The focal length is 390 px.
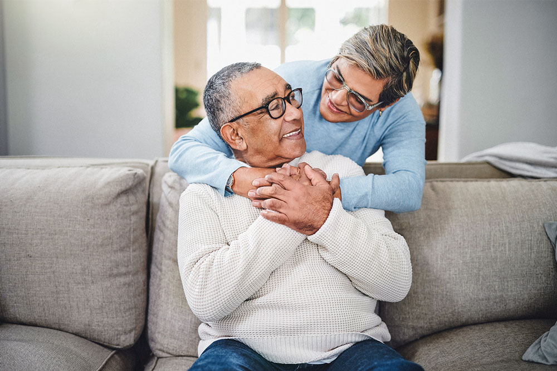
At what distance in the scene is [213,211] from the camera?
1147mm

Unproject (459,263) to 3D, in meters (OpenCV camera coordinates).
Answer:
(0.62, 0.27, 1.34)

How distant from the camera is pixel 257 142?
3.98ft

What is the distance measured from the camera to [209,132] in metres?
1.37

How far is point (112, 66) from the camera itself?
327 cm

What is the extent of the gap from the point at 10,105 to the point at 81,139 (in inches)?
23.5

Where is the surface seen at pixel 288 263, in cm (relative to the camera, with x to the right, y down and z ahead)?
(3, 22, 110)

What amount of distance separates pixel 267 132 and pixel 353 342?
65cm

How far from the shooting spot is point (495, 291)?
1.33m

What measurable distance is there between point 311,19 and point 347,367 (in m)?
5.82

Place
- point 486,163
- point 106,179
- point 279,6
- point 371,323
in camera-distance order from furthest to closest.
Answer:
1. point 279,6
2. point 486,163
3. point 106,179
4. point 371,323

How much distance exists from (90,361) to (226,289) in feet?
1.78

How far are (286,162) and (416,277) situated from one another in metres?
0.60

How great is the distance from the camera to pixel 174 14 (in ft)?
19.5

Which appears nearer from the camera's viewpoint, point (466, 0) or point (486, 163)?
point (486, 163)

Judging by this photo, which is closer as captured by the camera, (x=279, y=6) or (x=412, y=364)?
(x=412, y=364)

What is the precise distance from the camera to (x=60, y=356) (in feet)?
3.71

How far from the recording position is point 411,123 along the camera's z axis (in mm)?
1400

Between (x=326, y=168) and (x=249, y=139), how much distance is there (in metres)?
0.28

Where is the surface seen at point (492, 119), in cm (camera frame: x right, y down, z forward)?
(190, -58, 347)

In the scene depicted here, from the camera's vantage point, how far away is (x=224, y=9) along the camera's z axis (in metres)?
5.93

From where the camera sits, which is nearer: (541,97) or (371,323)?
(371,323)

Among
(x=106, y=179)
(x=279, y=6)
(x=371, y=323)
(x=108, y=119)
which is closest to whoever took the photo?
(x=371, y=323)
